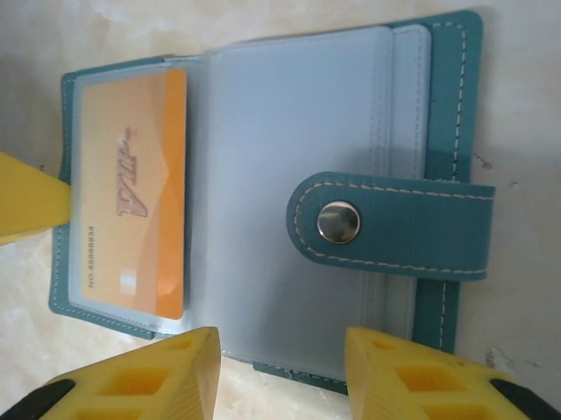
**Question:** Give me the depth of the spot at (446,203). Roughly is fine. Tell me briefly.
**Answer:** Close to 8cm.

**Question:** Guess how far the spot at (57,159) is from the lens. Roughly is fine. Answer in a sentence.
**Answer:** I'd say 16cm.

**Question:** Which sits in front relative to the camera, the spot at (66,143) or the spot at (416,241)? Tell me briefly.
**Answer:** The spot at (416,241), it seems.

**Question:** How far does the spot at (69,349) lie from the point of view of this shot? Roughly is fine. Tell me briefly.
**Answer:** Somewhere near 16cm.

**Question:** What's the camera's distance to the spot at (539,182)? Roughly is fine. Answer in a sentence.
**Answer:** Its depth is about 8cm.

